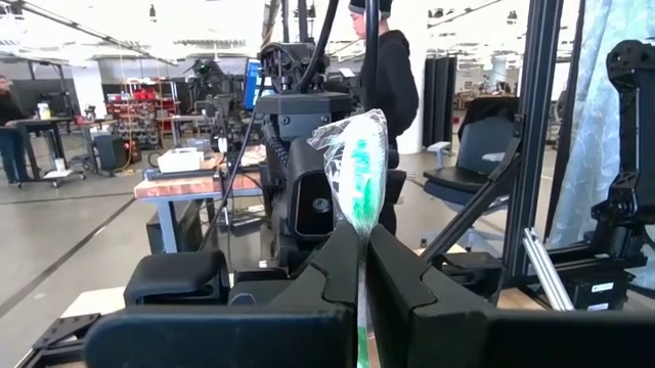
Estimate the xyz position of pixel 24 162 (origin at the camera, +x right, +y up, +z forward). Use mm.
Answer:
(-4135, 335, 4436)

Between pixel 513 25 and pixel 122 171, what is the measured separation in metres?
6.179

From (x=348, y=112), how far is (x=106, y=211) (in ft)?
13.610

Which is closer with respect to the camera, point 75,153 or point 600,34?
point 600,34

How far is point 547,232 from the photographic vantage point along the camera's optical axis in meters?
2.273

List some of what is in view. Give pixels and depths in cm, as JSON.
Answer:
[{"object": "green wrapped toothbrush", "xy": [357, 168], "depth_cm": 10.1}]

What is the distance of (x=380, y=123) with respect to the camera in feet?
0.355

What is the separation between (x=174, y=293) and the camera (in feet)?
0.462

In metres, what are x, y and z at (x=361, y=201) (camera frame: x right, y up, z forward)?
(0.010, -0.004, 0.099)

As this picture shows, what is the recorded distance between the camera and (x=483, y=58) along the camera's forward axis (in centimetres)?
493.5

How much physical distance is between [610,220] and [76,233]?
3.750 meters

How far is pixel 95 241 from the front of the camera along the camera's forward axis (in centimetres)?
283.8

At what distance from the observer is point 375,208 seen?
9.9 centimetres

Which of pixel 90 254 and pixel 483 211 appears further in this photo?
pixel 90 254

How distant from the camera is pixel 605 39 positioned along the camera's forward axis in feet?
6.084

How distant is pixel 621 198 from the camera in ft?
1.970

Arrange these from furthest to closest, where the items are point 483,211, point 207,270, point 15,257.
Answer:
1. point 15,257
2. point 483,211
3. point 207,270

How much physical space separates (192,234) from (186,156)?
0.540 m
